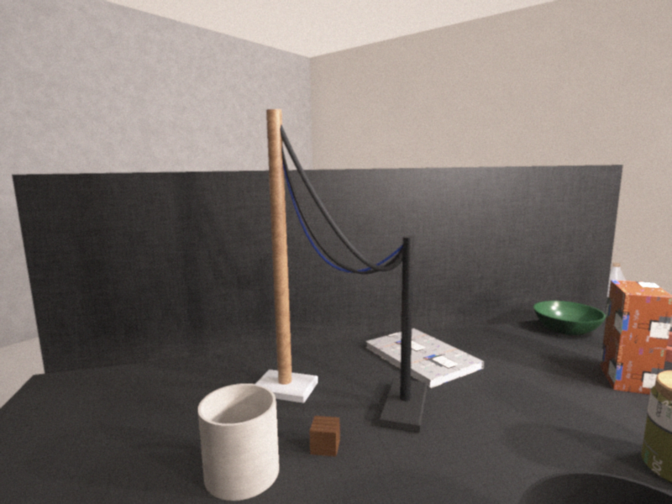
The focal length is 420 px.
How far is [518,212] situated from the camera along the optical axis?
1027mm

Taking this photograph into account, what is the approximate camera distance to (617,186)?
3.539 ft

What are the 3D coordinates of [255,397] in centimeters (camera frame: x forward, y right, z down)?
(54.6, -10.4, 18.9)

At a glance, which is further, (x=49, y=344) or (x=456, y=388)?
(x=49, y=344)

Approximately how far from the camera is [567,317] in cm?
99.2

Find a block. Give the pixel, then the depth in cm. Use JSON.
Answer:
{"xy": [324, 436], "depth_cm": 54.4}

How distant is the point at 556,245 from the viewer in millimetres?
1070

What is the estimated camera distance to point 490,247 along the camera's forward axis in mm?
1028

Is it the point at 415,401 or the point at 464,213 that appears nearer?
the point at 415,401

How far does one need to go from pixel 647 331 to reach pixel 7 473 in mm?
927

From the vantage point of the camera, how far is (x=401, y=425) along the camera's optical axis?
0.597 metres

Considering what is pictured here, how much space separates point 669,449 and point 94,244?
0.954 metres

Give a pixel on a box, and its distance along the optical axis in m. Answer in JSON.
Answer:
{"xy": [635, 335], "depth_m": 0.672}

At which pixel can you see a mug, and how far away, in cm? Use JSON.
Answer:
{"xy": [240, 446], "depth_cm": 46.6}

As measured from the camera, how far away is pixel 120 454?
55.7 cm

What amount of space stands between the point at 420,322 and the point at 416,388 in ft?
1.153

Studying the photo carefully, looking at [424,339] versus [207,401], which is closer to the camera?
[207,401]

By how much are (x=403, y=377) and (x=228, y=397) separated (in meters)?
0.260

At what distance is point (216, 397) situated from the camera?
53.0cm

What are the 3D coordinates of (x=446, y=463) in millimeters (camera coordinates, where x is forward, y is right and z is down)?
(533, 140, 268)

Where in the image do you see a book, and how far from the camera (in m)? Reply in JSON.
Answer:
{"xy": [427, 358], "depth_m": 0.791}
